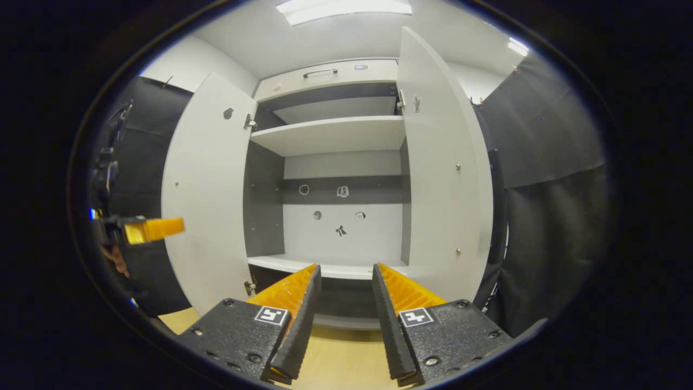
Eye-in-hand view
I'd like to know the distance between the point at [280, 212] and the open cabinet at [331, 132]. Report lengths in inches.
approximately 18.1 inches
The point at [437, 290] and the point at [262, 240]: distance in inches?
approximately 24.6 inches
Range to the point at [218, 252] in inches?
approximately 14.6 inches
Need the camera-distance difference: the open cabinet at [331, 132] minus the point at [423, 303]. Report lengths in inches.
approximately 16.8 inches
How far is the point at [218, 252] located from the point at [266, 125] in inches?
approximately 21.1 inches
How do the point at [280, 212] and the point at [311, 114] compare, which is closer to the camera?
the point at [311, 114]
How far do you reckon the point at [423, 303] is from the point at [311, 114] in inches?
approximately 29.2 inches
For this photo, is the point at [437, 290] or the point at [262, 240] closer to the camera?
the point at [437, 290]
